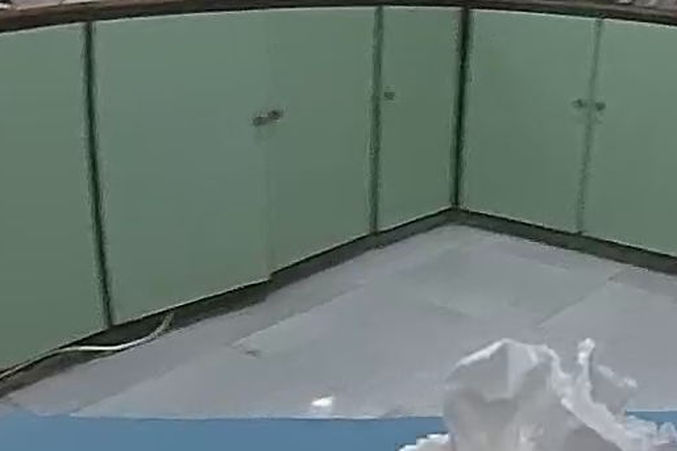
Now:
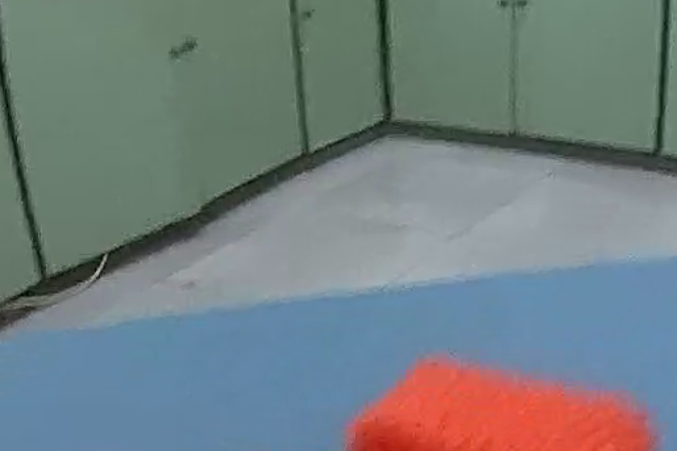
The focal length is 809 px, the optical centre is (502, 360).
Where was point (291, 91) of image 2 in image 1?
[366, 170]
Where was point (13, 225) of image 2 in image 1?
[86, 270]
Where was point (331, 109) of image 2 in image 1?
[402, 192]
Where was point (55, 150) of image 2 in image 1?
[135, 202]
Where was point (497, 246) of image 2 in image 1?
[558, 347]
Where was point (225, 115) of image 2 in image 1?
[302, 187]
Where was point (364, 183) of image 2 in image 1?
[429, 269]
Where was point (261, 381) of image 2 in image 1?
out of view
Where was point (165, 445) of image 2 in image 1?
out of view
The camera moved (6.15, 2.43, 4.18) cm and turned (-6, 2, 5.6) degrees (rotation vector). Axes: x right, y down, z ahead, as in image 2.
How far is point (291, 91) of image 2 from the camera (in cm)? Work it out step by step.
Same point in image 1: (366, 170)
Lens distortion: too large to triangulate
Depth by eye ≈ 209.8 cm
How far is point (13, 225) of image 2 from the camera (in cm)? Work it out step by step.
Same point in image 1: (86, 270)
Lens distortion: too large to triangulate
Depth by eye ≈ 144.5 cm
